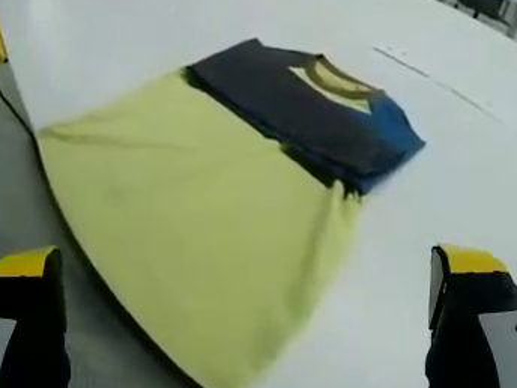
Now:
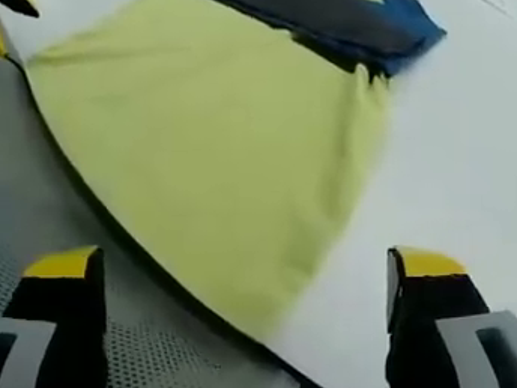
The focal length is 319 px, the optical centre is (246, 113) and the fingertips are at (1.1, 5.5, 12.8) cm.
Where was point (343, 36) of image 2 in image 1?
[326, 152]
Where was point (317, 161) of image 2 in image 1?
[287, 273]
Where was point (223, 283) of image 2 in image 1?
[201, 359]
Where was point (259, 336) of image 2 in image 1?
out of view
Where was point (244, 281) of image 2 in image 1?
[218, 358]
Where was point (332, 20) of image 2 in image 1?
[320, 132]
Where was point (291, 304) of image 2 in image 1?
[255, 378]
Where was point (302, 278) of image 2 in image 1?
[266, 361]
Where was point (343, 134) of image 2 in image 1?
[312, 252]
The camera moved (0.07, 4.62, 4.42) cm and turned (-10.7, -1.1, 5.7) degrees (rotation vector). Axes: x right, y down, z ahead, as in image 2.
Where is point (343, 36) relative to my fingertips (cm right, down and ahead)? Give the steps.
In image 1: (326, 152)
Lens distortion: too large to triangulate
Estimated depth: about 30.1 cm
Right of the camera: about 9.6 cm
Down from the camera: about -7.6 cm
From the fingertips = (right, down, depth) - fingertips = (9.6, -7.6, 30.1) - (1.1, 5.5, 12.8) = (8.5, -13.1, 17.3) cm
Between the fingers? no
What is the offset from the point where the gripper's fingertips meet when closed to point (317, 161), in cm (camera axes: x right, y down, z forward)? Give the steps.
In image 1: (287, 273)
Lens distortion: too large to triangulate
Estimated depth: about 22.2 cm
Right of the camera: about 5.1 cm
Down from the camera: about 3.5 cm
From the fingertips = (right, down, depth) - fingertips = (5.1, 3.5, 22.2) - (1.1, 5.5, 12.8) = (4.0, -2.0, 9.4) cm
Between the fingers? no
